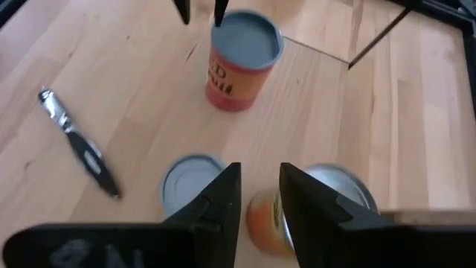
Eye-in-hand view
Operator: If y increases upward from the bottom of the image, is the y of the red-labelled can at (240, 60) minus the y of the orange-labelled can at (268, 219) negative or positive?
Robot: Positive.
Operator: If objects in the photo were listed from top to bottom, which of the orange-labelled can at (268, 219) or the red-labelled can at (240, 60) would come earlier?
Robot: The red-labelled can.
